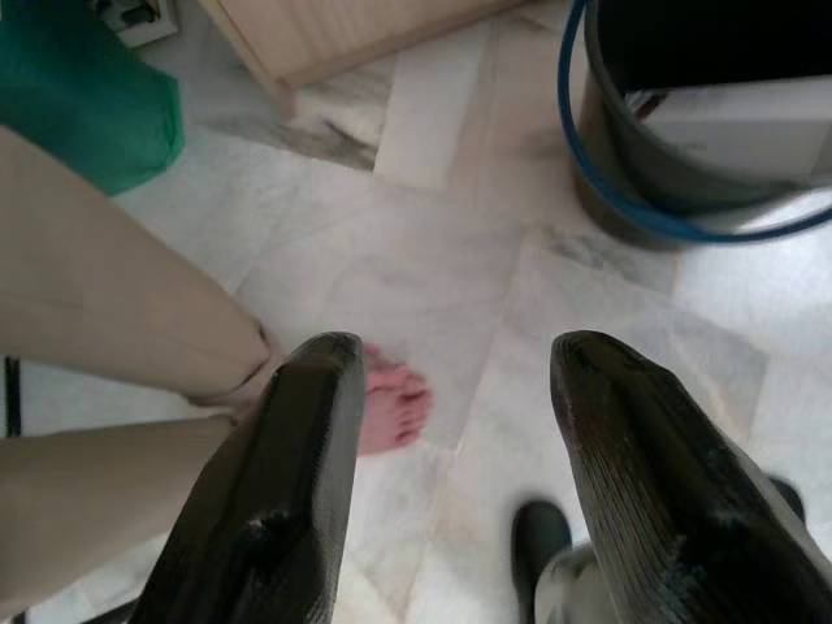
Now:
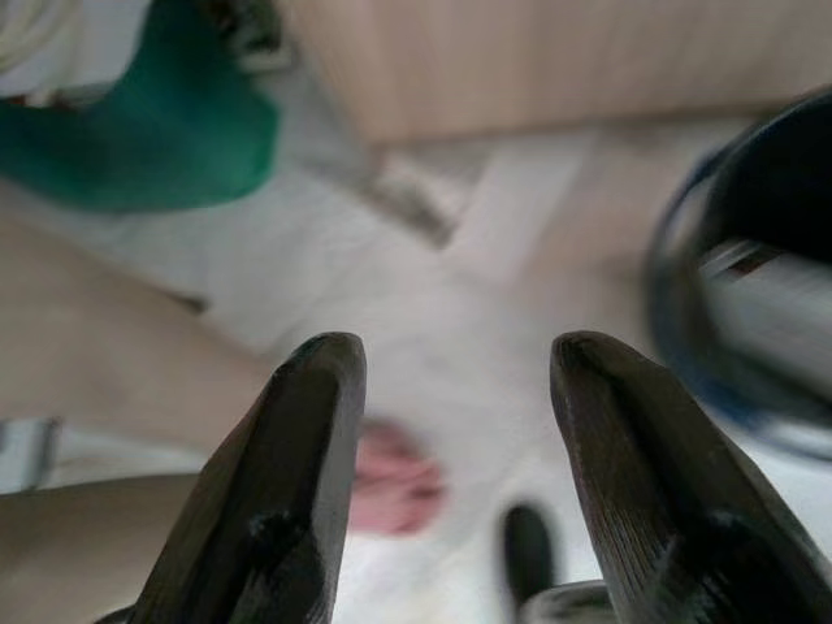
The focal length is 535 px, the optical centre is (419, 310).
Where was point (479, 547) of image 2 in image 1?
[475, 434]
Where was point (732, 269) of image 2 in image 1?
[641, 109]
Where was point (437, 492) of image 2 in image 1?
[423, 393]
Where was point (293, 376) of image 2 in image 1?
on the gripper
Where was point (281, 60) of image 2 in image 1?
[165, 26]
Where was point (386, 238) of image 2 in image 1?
[315, 174]
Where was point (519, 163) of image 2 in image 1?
[424, 71]
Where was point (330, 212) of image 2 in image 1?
[253, 164]
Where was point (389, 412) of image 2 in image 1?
[359, 336]
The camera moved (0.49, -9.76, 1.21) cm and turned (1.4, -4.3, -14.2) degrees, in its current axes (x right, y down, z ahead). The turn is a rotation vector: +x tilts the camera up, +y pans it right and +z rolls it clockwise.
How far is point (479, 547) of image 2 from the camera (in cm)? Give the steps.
Same point in image 1: (475, 434)
Lens distortion: small
Without the rotation = (475, 434) rotated by (-1.4, 4.3, 14.2) degrees = (482, 464)
Shift in y = 464 − 547 = -83 px
Pixels from centre = 464 − 310 = 154 px
Depth = (focal length × move down − pixels from centre × move ahead) ÷ shift = (535 × (-9.76) − 154 × 1.21) ÷ (-83) = (-5221.6 − 186.34) ÷ (-83) = -5407.94 ÷ (-83) = 65.2 cm
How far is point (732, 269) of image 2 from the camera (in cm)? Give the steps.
Same point in image 1: (641, 109)
Lens distortion: small
Without the rotation = (641, 109) rotated by (-1.4, 4.3, 14.2) degrees = (730, 184)
Shift in y = 184 − 269 = -85 px
Pixels from centre = 184 − 310 = -126 px
Depth = (focal length × move down − pixels from centre × move ahead) ÷ shift = (535 × (-9.76) − (-126) × 1.21) ÷ (-85) = (-5221.6 − (-152.46)) ÷ (-85) = -5069.14 ÷ (-85) = 59.6 cm
